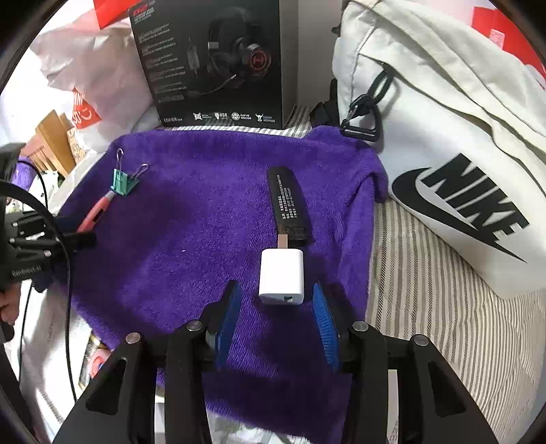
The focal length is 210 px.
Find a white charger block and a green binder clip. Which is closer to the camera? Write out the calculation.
White charger block: pixel (281, 276), depth ~ 11.7 cm
Green binder clip: pixel (123, 184), depth ~ 19.1 cm
Compare the depths: 11.7 < 19.1
Closer to the camera: white charger block
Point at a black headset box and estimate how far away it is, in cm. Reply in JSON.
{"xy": [218, 61], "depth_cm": 18.0}
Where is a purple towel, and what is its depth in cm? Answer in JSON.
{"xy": [191, 239], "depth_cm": 16.3}
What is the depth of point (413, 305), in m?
0.130
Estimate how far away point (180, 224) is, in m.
0.171
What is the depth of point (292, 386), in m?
0.104
